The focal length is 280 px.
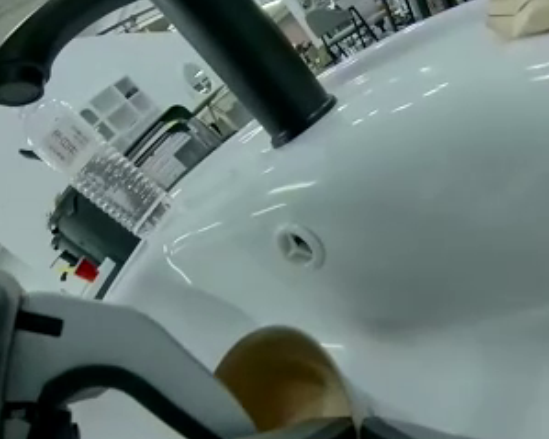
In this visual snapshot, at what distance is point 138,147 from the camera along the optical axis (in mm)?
988

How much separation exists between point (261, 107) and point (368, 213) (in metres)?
0.086

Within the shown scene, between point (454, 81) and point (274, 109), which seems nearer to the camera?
point (454, 81)

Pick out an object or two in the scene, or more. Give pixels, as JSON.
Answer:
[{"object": "bowl", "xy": [278, 370]}]

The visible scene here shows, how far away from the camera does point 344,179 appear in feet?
0.391

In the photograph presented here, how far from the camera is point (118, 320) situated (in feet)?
0.334

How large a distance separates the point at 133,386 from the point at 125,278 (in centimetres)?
27.7

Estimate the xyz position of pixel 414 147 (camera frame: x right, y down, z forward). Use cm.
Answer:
(4.9, -2.8, 9.4)

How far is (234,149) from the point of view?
25.7cm

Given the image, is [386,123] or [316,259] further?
[316,259]

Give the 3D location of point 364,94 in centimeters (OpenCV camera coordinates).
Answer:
(4.2, -6.5, 13.4)

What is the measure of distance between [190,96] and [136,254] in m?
4.704

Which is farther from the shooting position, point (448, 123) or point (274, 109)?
point (274, 109)

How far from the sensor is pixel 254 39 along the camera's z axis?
13.8cm

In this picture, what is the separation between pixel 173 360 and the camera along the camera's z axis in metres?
0.103

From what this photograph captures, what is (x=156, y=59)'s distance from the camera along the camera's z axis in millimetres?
4180

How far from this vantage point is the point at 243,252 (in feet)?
0.594

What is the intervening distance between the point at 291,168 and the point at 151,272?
0.205 metres
